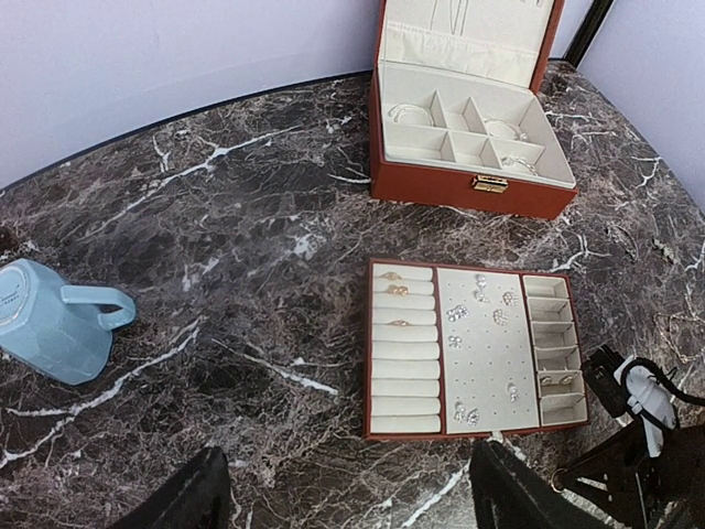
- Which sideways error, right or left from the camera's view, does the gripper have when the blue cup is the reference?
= right
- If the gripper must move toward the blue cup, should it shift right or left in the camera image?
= left
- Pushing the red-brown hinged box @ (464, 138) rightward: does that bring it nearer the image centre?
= no
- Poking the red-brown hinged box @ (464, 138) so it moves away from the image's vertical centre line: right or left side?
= left
